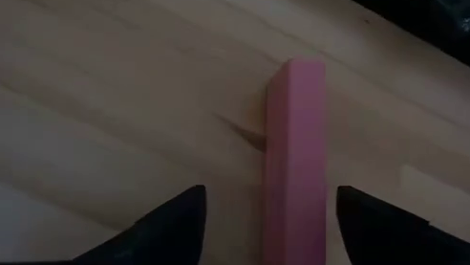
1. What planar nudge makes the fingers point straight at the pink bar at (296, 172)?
7 mm right, then 10 mm up.
